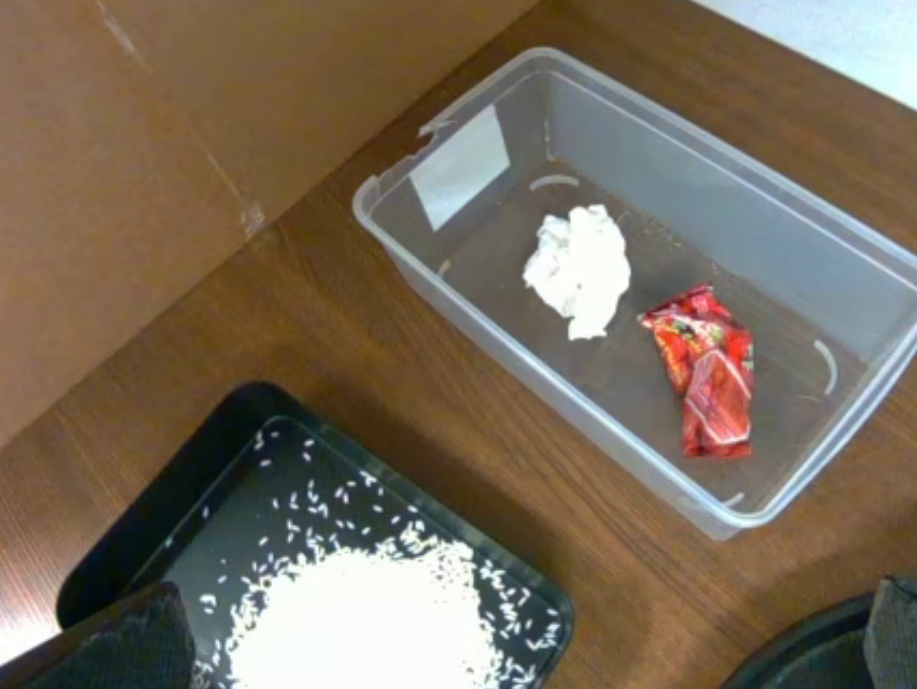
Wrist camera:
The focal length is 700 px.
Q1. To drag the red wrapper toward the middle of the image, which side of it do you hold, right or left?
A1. left

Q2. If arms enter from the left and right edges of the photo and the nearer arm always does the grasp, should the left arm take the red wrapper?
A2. no

